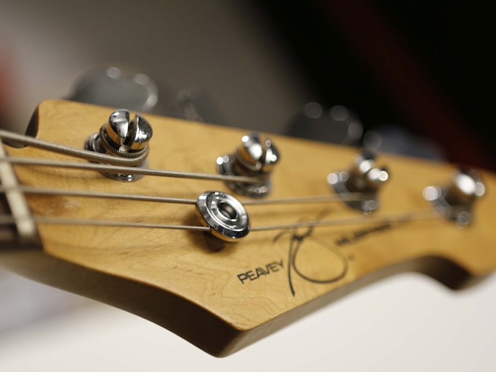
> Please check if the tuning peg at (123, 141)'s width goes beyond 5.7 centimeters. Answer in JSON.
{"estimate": false}
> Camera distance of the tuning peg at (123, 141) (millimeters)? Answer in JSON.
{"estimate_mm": 194}
